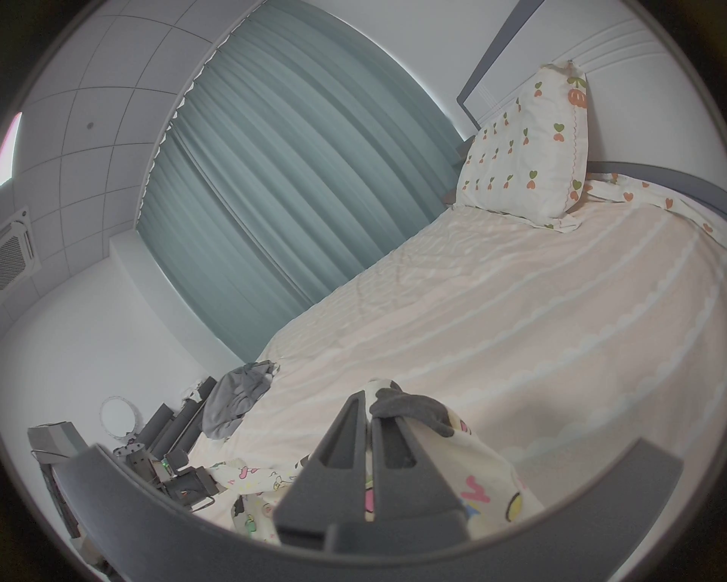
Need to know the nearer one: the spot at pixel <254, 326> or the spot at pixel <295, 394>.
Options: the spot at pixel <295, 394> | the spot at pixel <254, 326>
the spot at pixel <295, 394>
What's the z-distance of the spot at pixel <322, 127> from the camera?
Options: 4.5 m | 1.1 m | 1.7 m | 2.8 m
1.1 m
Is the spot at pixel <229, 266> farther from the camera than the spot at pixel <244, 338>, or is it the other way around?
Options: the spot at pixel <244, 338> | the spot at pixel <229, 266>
the spot at pixel <244, 338>
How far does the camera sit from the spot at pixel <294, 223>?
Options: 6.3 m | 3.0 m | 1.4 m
1.4 m
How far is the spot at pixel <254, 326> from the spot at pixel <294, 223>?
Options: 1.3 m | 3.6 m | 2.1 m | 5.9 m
1.3 m
